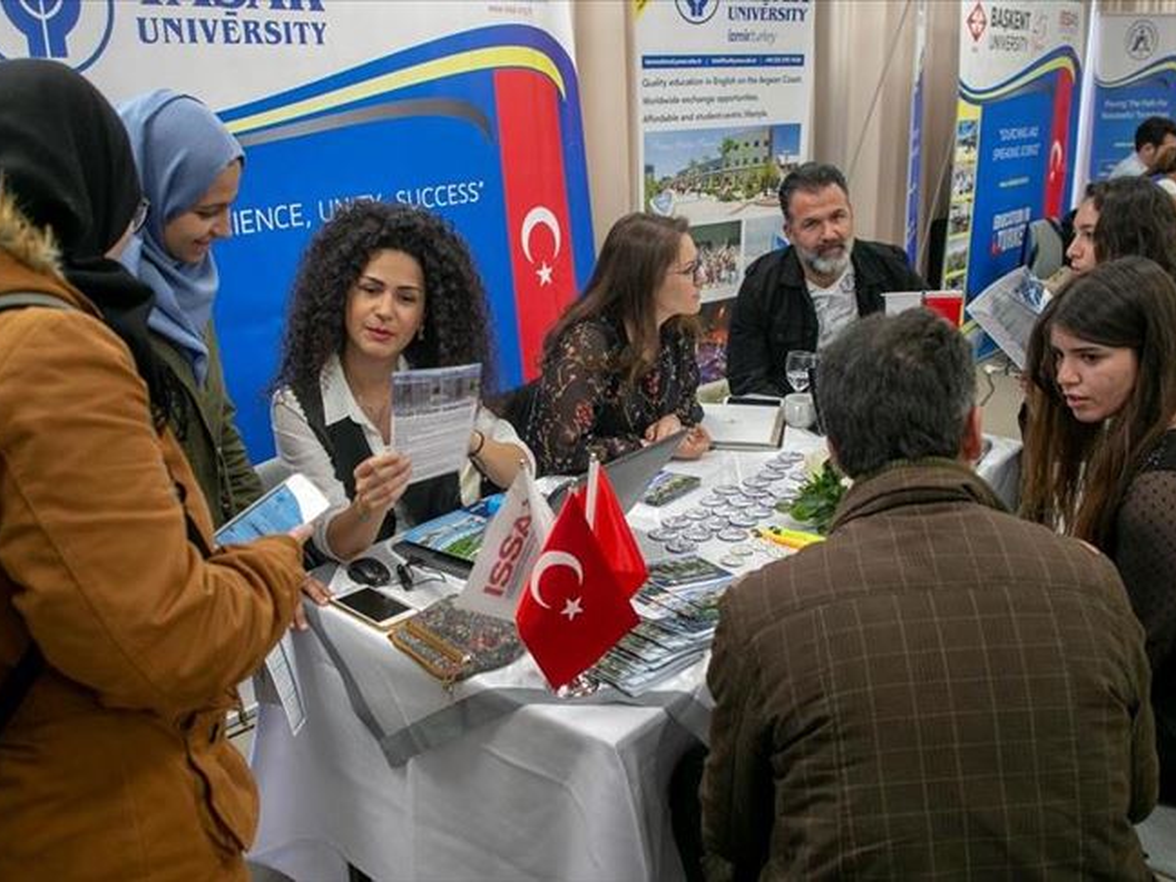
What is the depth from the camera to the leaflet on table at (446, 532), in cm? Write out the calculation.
Edges: (400, 542), (504, 498)
Real span across the view ≈ 21.4 cm
Apparent span = sqrt((504 - 400)^2 + (542 - 498)^2) = 113 px
Focal length ≈ 1020 px
Depth = focal length * real span / apparent span = 1020 * 21.4 / 113 = 193.2 cm
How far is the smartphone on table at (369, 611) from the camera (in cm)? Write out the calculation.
Edges: (333, 600), (413, 611)
Real span across the view ≈ 13.1 cm
Apparent span = sqrt((413 - 333)^2 + (611 - 600)^2) = 81 px
Depth = focal length * real span / apparent span = 1020 * 13.1 / 81 = 165.0 cm
